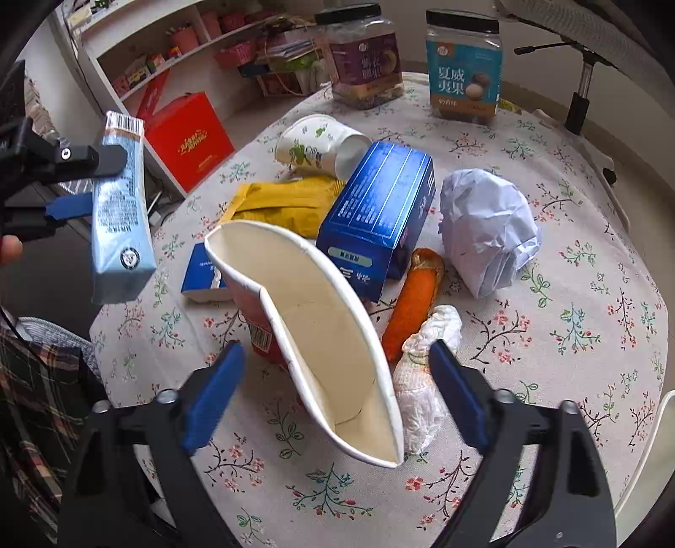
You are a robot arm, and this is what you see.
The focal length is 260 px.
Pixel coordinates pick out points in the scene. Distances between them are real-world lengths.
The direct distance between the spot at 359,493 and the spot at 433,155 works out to 31 cm.
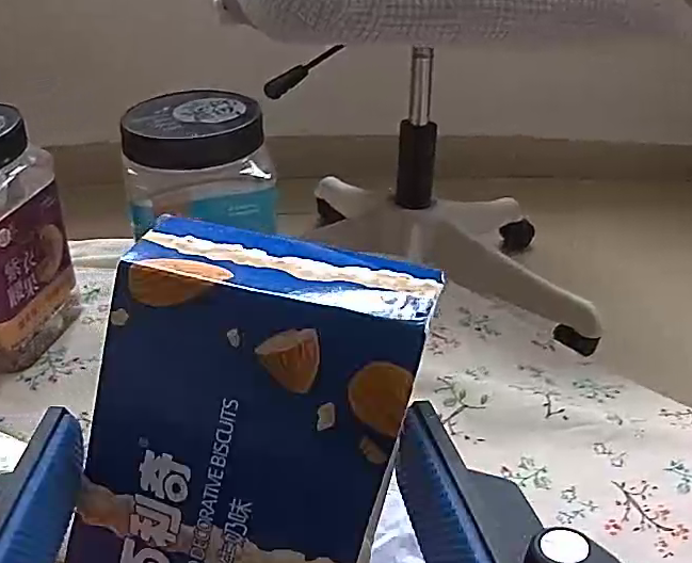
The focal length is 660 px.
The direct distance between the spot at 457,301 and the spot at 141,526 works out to 45 cm.
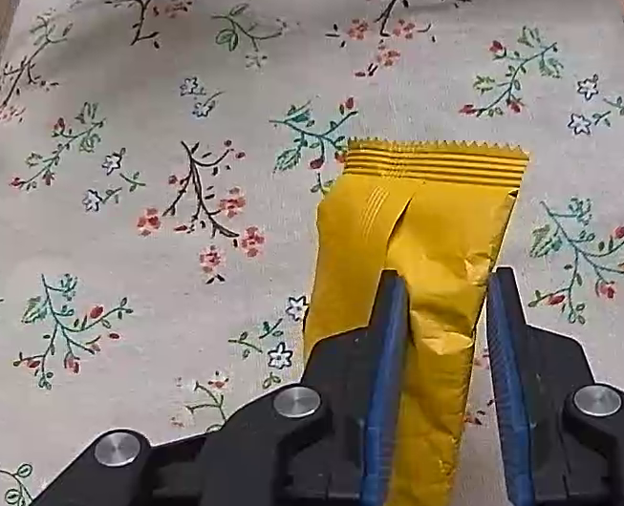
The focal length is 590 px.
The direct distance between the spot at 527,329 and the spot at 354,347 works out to 3 cm.
